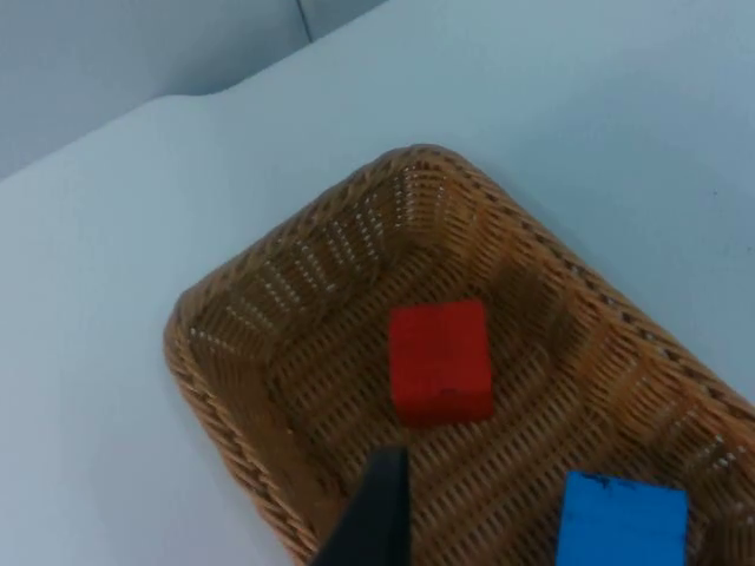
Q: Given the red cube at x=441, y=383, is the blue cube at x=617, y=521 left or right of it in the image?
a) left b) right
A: b)
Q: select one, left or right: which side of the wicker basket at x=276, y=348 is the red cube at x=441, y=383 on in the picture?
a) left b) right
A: b)
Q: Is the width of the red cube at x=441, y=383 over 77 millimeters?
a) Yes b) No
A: b)
